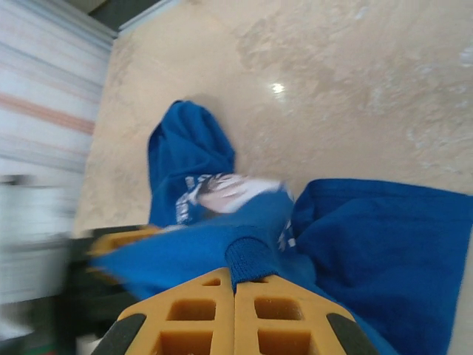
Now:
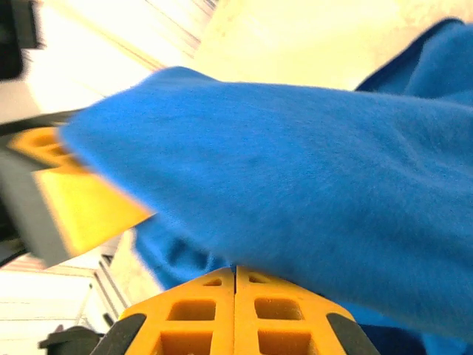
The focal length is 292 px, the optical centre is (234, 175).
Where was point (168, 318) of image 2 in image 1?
on the gripper
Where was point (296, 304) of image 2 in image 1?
on the gripper
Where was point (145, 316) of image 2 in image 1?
on the gripper
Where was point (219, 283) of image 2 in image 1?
on the gripper
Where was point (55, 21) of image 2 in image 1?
out of view
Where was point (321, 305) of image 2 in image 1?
on the gripper
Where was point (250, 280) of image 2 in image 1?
on the gripper
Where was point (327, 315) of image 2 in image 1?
on the gripper
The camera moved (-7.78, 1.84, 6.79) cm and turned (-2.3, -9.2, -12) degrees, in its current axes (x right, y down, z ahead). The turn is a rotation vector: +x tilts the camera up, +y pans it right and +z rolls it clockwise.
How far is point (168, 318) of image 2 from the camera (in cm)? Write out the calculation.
Match in image 1: it moves with the camera, so can't triangulate
Depth ≈ 6.4 cm
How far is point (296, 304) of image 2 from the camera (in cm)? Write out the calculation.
Match in image 1: it moves with the camera, so can't triangulate
Depth ≈ 6.9 cm
